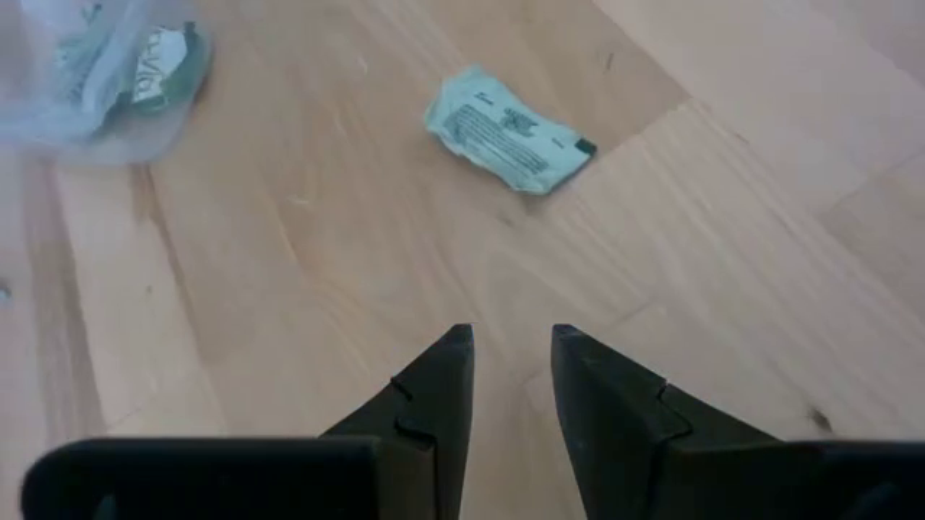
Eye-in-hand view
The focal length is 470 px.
Does the direction the gripper faces take it within 2 inches of the pale green sachet @ (528, 149)?
Answer:
yes
gripper pushed 3.1 inches where it points... still short of the pale green sachet @ (528, 149)?
Answer:
no
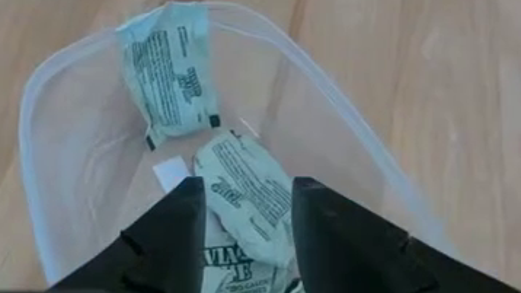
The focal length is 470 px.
Does the direction the gripper faces take it within 0.6 inches of the pale green sachet @ (163, 37)?
Answer:
no
gripper pushed 1 inch where it points... still short of the pale green sachet @ (163, 37)?
Answer:
yes
